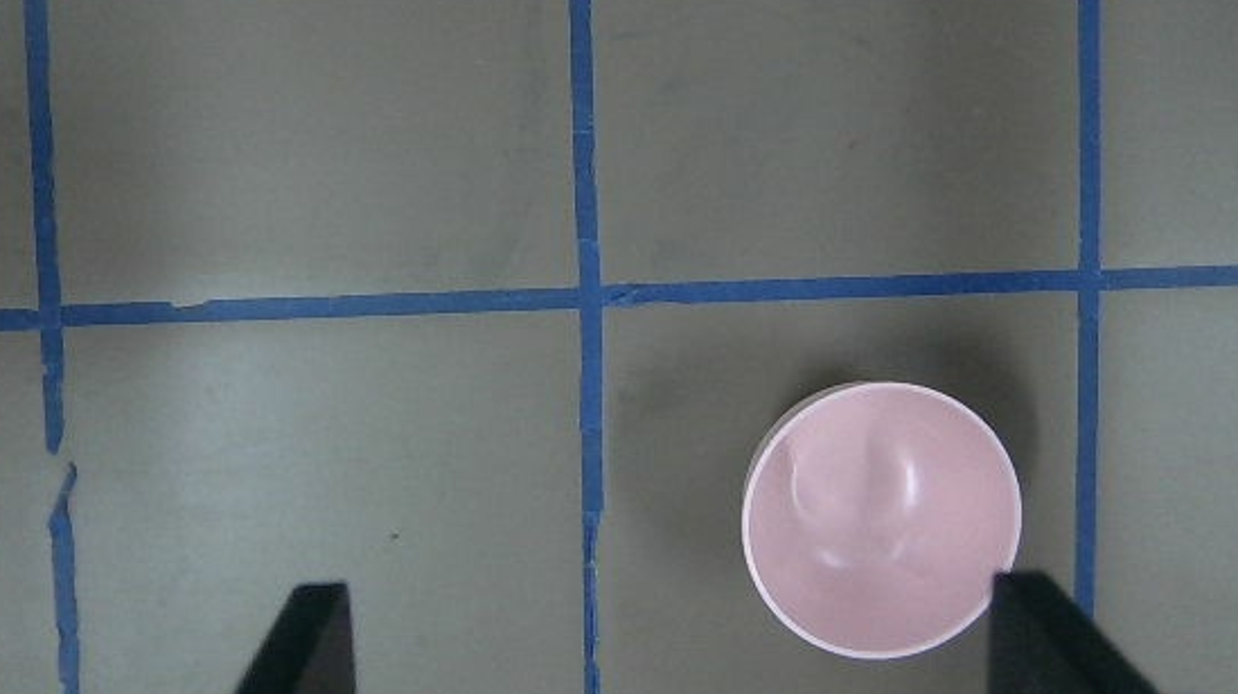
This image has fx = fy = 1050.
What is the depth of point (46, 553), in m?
0.478
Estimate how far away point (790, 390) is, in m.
0.491
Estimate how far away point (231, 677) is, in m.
0.487
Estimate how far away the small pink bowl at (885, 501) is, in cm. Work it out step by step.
Physical size ≈ 11.7 cm
Opposite edges: (743, 520), (1020, 520)
Apparent size = 1020 - 743 = 277 px
Depth = focal length * physical size / apparent size = 1050 * 11.7 / 277 = 44.4 cm
